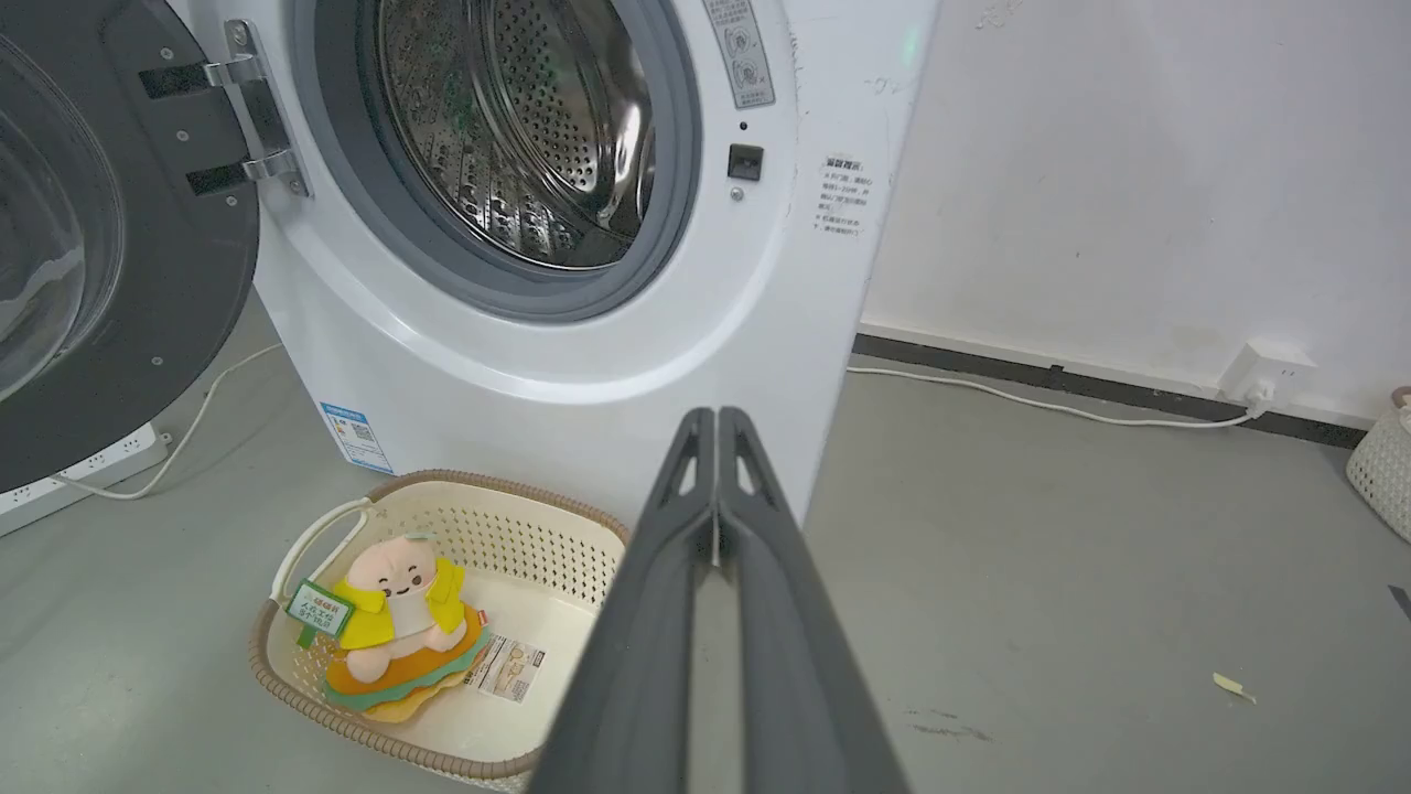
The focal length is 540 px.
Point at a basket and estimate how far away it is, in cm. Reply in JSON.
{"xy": [536, 544], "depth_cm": 58.9}
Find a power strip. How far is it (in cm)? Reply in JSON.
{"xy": [119, 464], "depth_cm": 73.0}
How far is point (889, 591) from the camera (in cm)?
64.9
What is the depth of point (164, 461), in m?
0.77
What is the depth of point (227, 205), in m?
0.43
